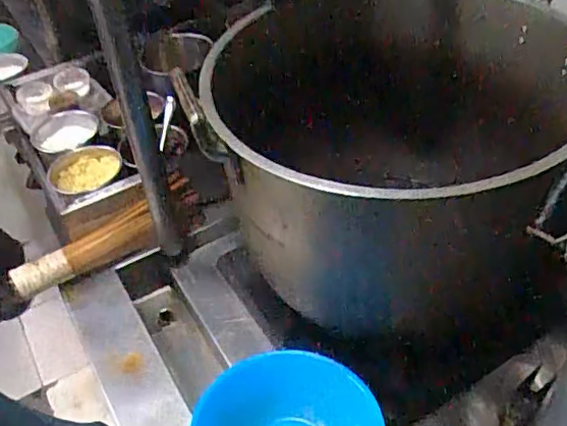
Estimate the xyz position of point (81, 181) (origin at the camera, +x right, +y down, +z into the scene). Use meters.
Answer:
(-0.322, -0.050, 0.944)

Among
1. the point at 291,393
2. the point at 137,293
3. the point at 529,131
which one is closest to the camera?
the point at 291,393

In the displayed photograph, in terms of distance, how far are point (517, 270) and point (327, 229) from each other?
0.25 m

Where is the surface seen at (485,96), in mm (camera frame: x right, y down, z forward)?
(286, -165, 837)

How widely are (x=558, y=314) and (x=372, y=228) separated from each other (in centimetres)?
25.7

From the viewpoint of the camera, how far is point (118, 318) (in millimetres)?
865

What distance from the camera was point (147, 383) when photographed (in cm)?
74.6

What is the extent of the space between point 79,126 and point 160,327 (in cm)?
36.9

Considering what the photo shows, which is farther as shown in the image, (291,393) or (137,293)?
(137,293)

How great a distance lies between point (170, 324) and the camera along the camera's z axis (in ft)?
2.96

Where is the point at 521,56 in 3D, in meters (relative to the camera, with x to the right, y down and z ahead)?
(0.314, -0.206, 0.780)

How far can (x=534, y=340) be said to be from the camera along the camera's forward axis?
2.509ft

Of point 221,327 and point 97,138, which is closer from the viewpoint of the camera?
point 221,327

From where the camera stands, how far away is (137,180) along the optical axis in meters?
0.85

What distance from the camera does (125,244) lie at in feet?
2.89

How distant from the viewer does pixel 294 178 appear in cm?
53.3

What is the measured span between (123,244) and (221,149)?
0.36 metres

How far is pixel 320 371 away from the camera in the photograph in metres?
0.70

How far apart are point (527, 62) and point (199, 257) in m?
0.54

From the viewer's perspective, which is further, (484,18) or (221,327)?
(221,327)

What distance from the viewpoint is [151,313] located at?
36.00 inches

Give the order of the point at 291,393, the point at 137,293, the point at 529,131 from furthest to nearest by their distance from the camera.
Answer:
1. the point at 137,293
2. the point at 529,131
3. the point at 291,393

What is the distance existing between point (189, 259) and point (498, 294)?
0.44 m
